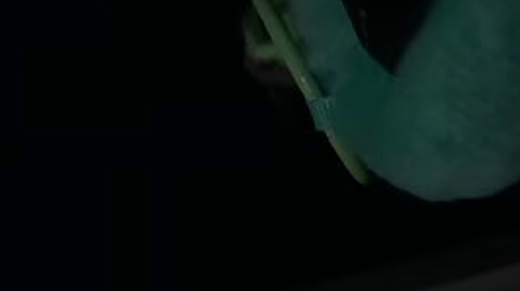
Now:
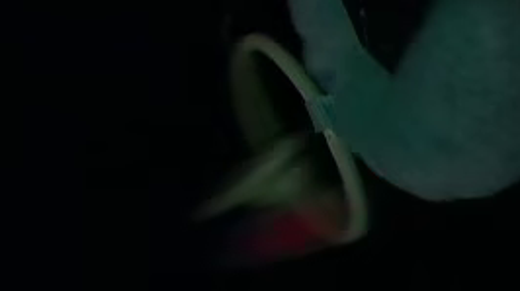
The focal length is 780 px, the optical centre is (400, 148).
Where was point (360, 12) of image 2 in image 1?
on the gripper
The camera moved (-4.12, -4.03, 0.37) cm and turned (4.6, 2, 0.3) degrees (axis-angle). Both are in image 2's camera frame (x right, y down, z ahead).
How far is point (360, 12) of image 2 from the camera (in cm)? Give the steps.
In image 1: it moves with the camera, so can't triangulate
Depth: about 8.9 cm
